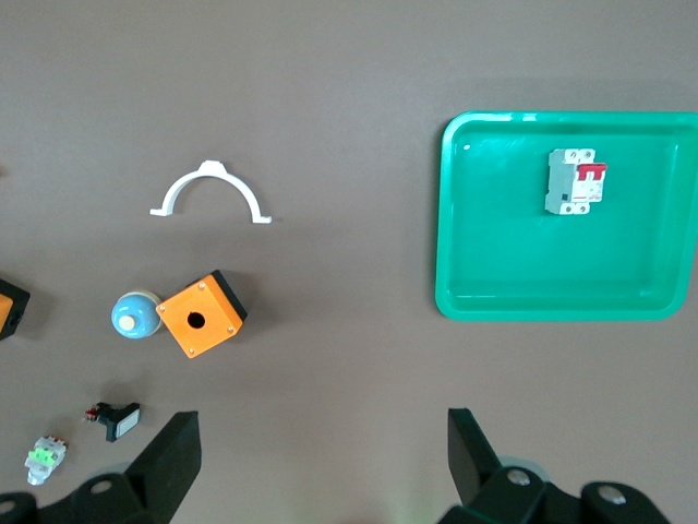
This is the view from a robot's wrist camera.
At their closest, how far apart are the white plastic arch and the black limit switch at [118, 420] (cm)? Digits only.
27.8

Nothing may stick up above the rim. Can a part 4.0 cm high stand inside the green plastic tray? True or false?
false

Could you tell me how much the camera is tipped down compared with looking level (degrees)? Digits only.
77

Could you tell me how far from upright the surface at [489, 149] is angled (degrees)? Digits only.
90

